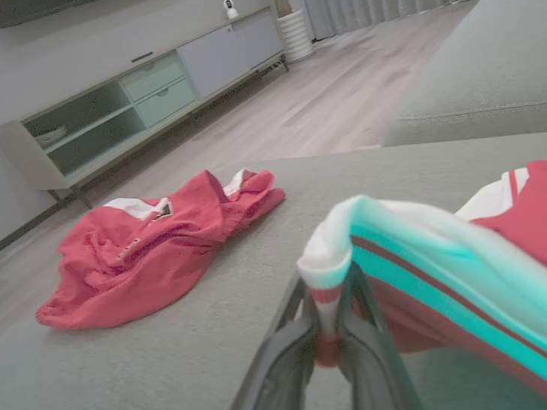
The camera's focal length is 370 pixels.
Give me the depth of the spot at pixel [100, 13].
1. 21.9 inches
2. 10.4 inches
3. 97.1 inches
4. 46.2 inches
3

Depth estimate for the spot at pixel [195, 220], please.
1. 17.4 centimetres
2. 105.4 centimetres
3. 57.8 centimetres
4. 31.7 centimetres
4

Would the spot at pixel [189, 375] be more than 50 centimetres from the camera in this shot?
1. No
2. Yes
1

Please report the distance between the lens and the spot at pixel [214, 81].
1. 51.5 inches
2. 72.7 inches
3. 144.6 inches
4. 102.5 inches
4

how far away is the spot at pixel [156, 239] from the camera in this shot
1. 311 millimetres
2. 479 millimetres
1

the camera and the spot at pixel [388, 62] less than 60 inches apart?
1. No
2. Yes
1

